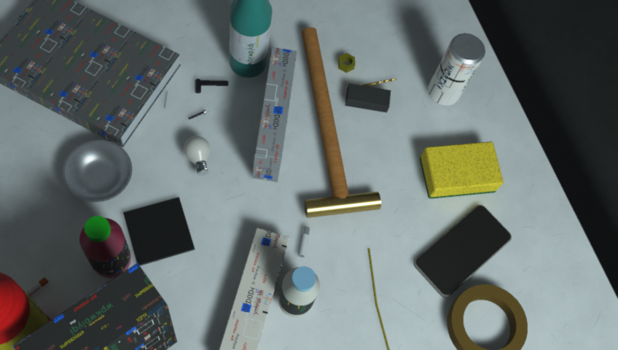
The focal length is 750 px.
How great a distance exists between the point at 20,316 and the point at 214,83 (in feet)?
1.581

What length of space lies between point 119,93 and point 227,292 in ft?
1.109

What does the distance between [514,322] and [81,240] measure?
599mm

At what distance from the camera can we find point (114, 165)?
1092mm

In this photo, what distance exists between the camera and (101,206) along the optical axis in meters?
1.071

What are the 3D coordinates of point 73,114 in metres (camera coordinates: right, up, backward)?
(-0.343, 0.088, -1.090)

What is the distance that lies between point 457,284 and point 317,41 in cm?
43.7

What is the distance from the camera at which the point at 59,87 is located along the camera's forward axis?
1103 millimetres

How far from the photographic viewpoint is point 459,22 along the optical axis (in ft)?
4.165

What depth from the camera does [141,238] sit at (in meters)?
1.053

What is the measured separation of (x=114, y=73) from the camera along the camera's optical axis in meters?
1.122

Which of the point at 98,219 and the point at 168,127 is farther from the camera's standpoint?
the point at 168,127

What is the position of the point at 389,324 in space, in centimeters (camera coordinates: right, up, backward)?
(11.3, -21.0, -104.9)

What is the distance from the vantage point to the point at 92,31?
1.147m

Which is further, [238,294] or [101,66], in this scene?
[101,66]

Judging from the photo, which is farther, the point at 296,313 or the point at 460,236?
the point at 460,236

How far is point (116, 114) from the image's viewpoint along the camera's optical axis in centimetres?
109.6
